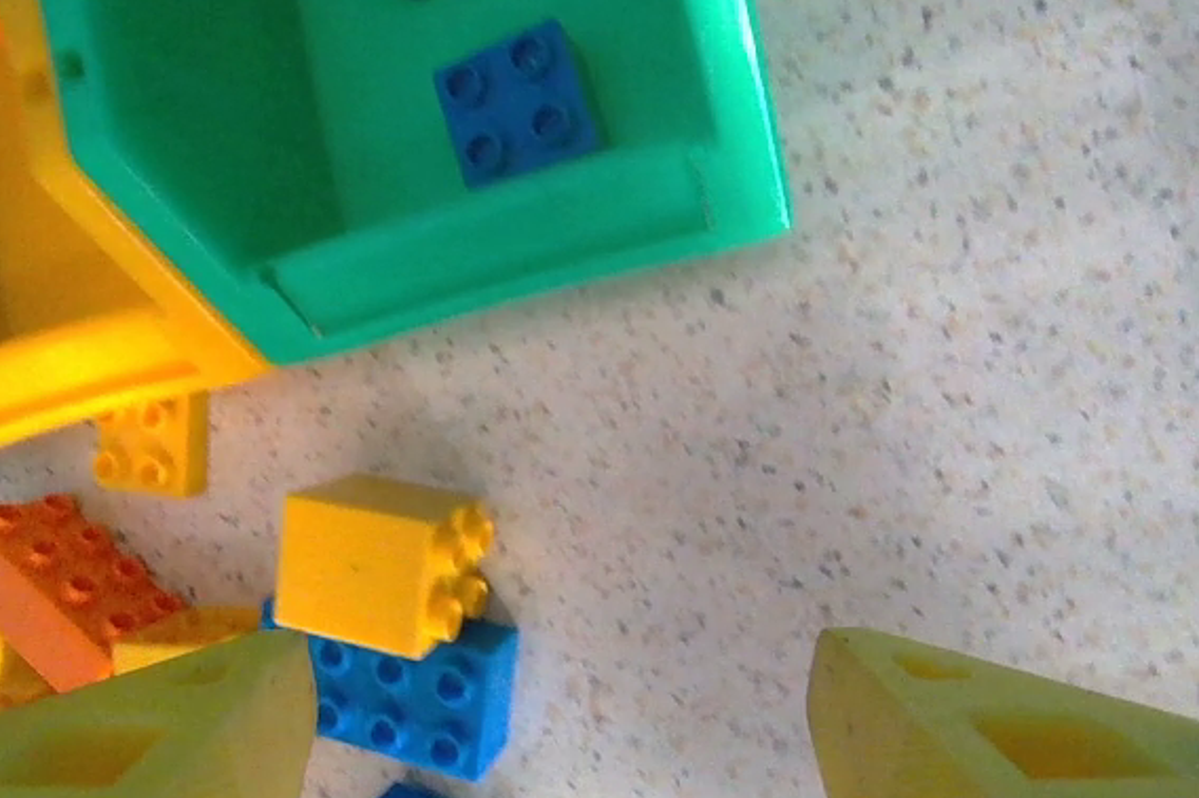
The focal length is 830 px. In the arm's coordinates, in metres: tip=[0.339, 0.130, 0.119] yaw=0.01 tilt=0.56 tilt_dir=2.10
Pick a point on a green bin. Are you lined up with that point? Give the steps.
Green bin: pixel (725, 41)
Going straight down, the gripper lands at: (695, 518)
Gap right in the picture ≈ 0.016 m
Gap up in the picture ≈ 0.087 m
Picture right, in the arm's axes = (cos(yaw), sin(yaw)) = (cos(0.01), sin(0.01)) = (1.000, 0.010)
Picture up, in the arm's axes = (-sin(yaw), cos(yaw)) = (-0.010, 1.000)
Move = gap right × picture right + gap up × picture up = 0.016 × (1.000, 0.010) + 0.087 × (-0.010, 1.000) = (0.015, 0.087) m
Goal = tip + move = (0.339, 0.130) + (0.015, 0.087) = (0.354, 0.217) m
Length of the move = √(0.015² + 0.087²) = 0.088 m
Lined up (within 0.02 m)? 0.088 ≥ 0.02, so no
